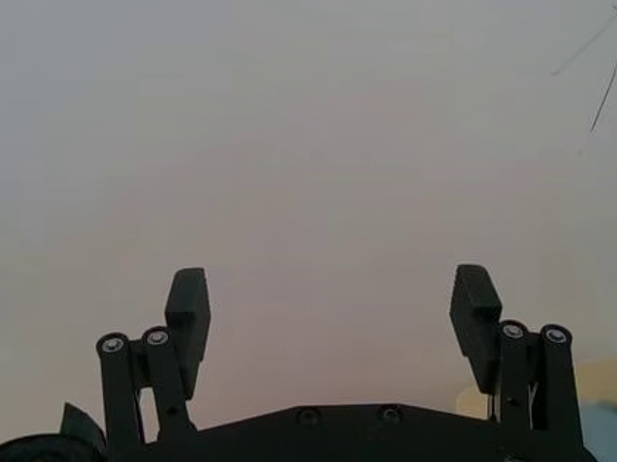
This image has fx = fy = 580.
1. Estimate, in the real 3D scene, the distance from the spot at pixel (603, 43) to the spot at pixel (230, 206). Tell me briefly.
I'd say 37.3cm.
2. how about the spot at pixel (47, 237), is it farther than 60cm from the camera
(Y/N)
N
3. Please tell me the depth of the spot at pixel (499, 240) as seen from the camera. Tell me briefly.
Looks like 53.7cm.
4. How far into the scene is the spot at pixel (230, 206), counting from the camera? Tell me briefly.
That's 40.1cm.
5. how far away is the spot at pixel (505, 0) from the spot at pixel (37, 269)
Tell me briefly.
Roughly 39.3cm.
6. What's farther from the viewpoint: the spot at pixel (37, 269) or the spot at pixel (505, 0)? Tell me briefly.
Probably the spot at pixel (505, 0).
7. Compute the depth of the spot at pixel (603, 43) in camera coordinates. Tell me briefly.
It's about 51.5cm away.
